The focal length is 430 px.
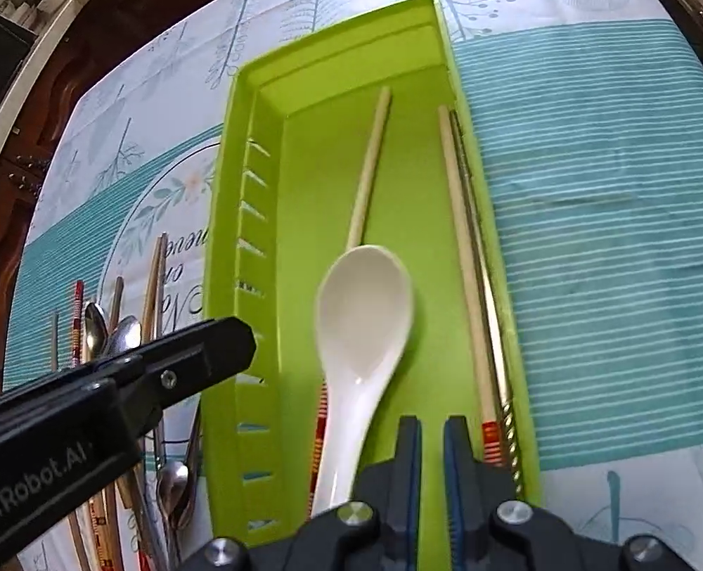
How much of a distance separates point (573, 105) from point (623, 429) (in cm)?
15.3

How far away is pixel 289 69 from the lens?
0.219 m

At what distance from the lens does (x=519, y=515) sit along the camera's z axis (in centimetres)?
7.0

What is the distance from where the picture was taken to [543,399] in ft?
0.477

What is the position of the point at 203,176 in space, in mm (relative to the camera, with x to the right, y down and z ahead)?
(-103, -75, 276)

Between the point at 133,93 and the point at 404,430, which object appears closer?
the point at 404,430

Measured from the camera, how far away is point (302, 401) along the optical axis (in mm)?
186

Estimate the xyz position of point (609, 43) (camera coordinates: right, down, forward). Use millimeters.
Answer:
(134, -140, 180)

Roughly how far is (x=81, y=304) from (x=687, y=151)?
0.418 m

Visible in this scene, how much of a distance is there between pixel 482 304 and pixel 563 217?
53 millimetres

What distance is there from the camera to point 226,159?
0.647 ft

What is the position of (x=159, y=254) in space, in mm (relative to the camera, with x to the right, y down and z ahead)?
(-129, -22, 266)

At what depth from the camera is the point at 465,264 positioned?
0.547 feet

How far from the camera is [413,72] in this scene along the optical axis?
0.220m

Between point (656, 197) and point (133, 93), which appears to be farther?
point (133, 93)

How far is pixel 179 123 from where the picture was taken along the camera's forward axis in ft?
1.047

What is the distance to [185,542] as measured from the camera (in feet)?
0.650

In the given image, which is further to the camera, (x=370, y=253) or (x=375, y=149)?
(x=375, y=149)

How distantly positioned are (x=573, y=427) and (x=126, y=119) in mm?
459

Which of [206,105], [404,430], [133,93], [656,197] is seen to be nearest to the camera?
[404,430]

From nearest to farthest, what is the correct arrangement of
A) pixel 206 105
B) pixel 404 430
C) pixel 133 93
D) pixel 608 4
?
1. pixel 404 430
2. pixel 608 4
3. pixel 206 105
4. pixel 133 93

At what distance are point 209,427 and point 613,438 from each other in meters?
0.153

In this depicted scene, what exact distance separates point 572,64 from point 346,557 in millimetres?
237
